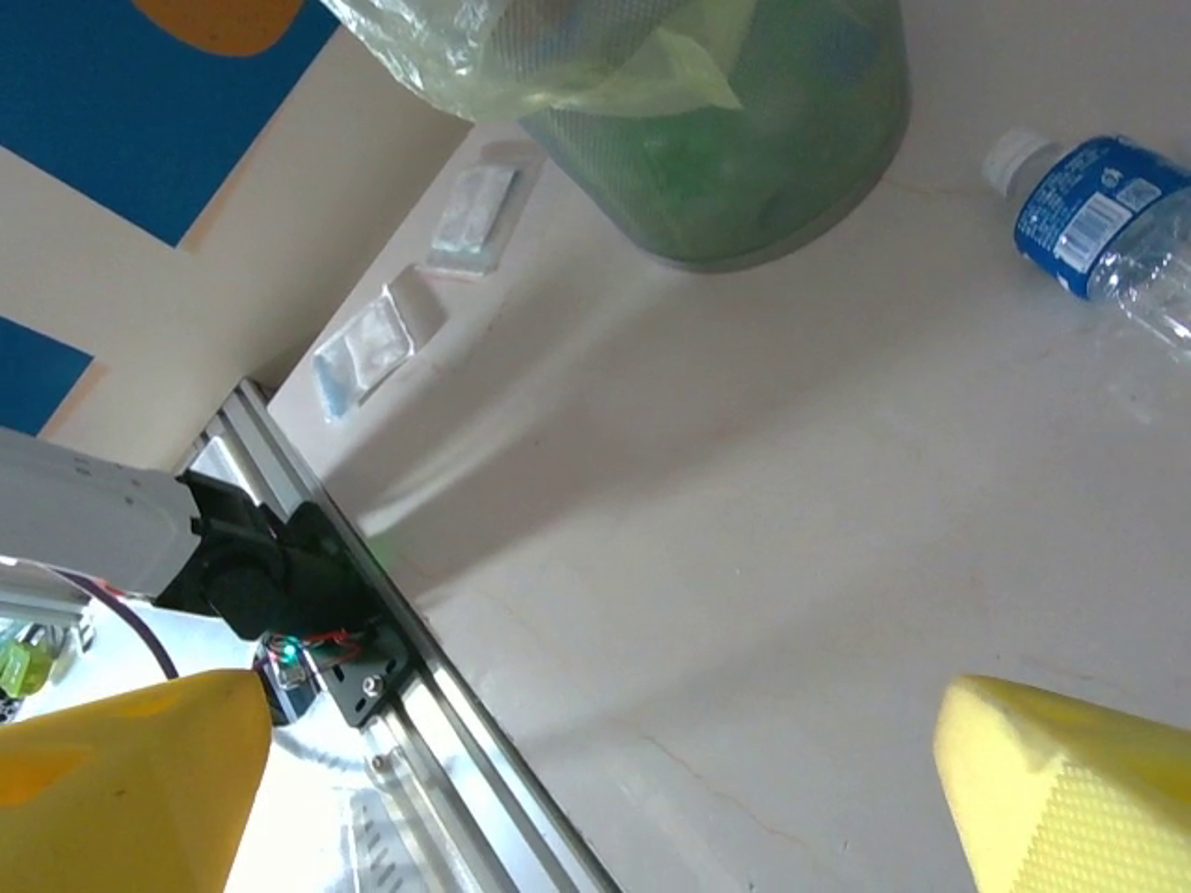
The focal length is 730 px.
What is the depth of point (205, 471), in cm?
72.8
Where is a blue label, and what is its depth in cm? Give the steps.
Position in the image: (1106, 185)
Endpoints: (1056, 165), (1125, 230)
Apparent size = √((1125 - 1056)² + (230 - 165)²) = 95 px
Physical size ≈ 4.4 cm
Distance = focal length · physical size / apparent size = 730 · 4.4 / 95 = 33.8 cm
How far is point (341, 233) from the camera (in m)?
0.736
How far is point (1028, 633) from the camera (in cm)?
32.4
